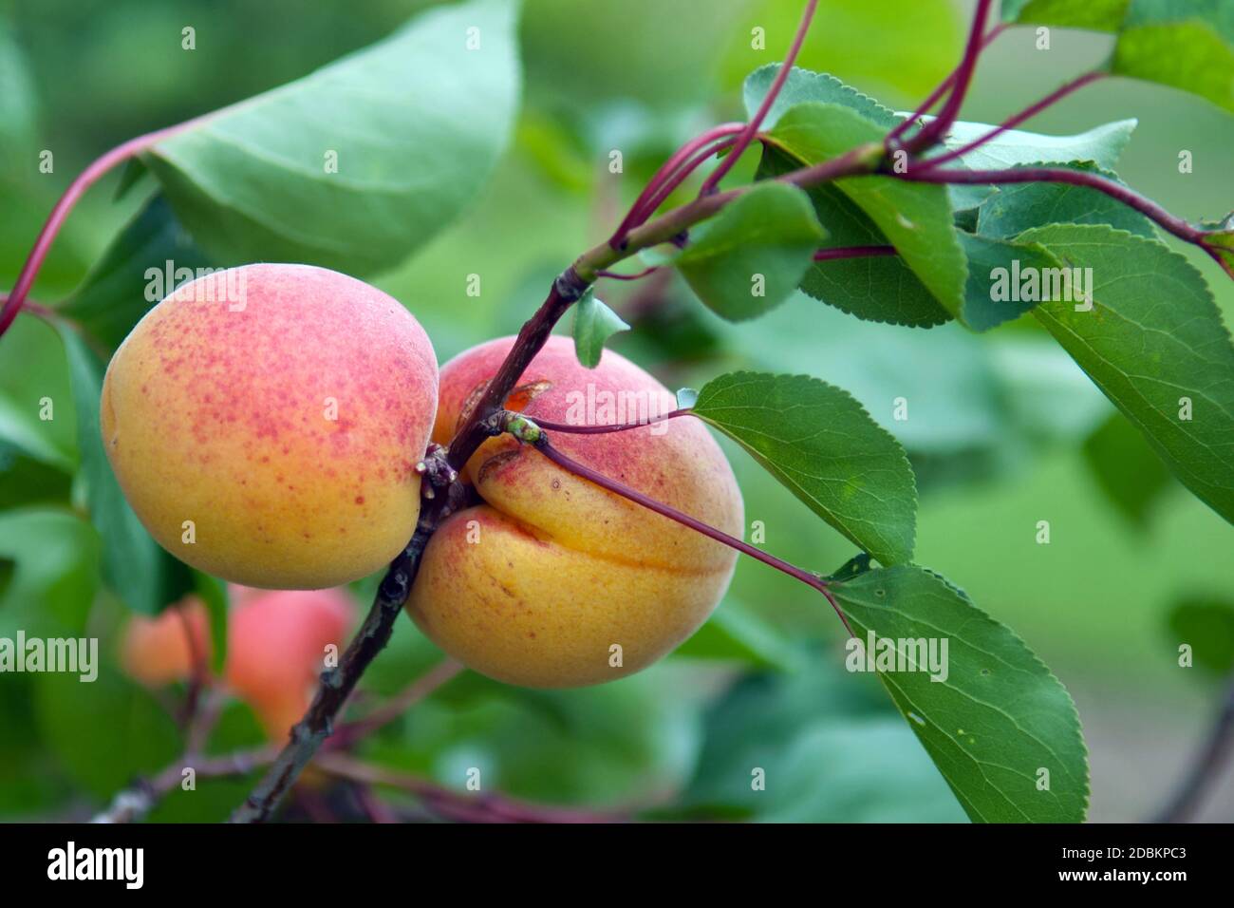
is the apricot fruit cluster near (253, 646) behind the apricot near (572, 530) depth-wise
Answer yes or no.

yes

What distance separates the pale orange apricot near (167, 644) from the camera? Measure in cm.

The pale orange apricot near (167, 644) sits about 45.5 cm away.

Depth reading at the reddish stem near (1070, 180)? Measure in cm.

I'd say 25.7 cm.

